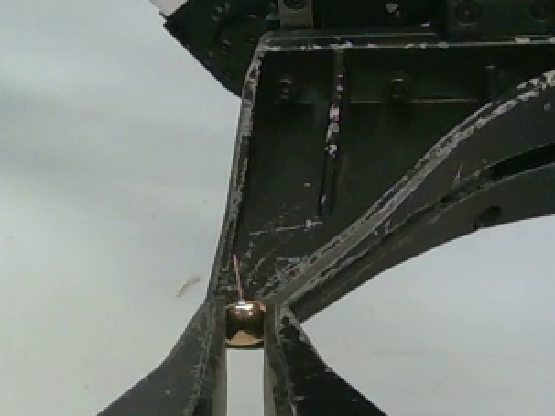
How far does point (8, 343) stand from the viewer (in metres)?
0.542

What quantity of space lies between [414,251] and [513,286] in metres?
0.609

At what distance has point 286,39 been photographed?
7.76 inches

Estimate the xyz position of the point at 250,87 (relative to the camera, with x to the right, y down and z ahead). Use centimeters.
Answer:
(-0.8, -3.2, 19.5)

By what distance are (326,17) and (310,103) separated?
0.091 ft

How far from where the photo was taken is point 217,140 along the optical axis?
70.8 cm

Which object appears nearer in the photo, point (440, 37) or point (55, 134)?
point (440, 37)

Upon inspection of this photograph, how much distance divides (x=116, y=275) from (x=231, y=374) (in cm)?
12.8

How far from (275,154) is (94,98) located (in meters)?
0.537

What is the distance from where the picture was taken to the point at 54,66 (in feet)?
2.241

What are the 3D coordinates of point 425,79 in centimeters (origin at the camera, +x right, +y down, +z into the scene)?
(3.8, -3.3, 19.0)

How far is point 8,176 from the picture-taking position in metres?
0.611

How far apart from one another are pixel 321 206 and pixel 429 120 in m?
0.039

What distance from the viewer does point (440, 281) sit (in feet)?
2.367

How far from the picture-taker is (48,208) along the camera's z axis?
610 mm

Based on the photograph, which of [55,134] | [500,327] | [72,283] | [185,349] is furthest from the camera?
[500,327]

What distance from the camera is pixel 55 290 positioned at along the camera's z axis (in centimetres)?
57.6

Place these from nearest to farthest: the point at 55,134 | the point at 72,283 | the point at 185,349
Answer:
the point at 185,349, the point at 72,283, the point at 55,134

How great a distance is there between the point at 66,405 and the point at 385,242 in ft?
1.402

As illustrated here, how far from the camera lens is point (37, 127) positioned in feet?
2.116

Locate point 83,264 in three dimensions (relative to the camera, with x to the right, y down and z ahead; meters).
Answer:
(-0.163, 0.048, 0.596)

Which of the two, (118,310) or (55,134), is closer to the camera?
(118,310)

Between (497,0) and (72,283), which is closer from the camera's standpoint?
(497,0)
